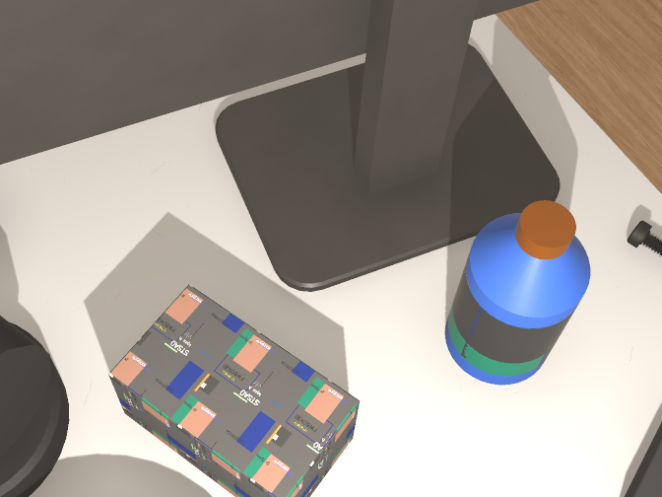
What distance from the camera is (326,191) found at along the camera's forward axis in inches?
26.96

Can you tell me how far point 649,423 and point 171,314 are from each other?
1.020ft

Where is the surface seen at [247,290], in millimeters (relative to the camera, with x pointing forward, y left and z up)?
(654, 57, -29)

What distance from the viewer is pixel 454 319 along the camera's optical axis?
608mm

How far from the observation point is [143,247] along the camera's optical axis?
0.667m

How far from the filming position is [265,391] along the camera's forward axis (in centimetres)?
54.6

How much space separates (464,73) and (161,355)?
1.119 ft

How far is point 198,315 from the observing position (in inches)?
22.39

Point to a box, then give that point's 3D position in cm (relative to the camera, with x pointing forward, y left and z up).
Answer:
(233, 401), at (54.2, 5.5, -8.7)

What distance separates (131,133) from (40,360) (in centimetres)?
25.2

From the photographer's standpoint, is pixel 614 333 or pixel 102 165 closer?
pixel 614 333

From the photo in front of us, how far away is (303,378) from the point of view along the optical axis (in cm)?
55.2

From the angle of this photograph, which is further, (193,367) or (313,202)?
(313,202)

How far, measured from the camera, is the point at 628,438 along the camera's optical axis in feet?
2.010

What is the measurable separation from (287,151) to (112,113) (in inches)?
7.25

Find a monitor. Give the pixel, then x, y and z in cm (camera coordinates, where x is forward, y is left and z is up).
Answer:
(279,134), at (70.8, 3.8, 8.5)

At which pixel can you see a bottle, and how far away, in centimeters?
(517,293), 53.6 centimeters

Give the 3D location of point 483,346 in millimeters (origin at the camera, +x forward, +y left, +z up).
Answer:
(589, -93, -60)

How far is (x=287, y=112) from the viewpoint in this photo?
2.358 feet

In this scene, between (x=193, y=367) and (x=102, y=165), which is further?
(x=102, y=165)
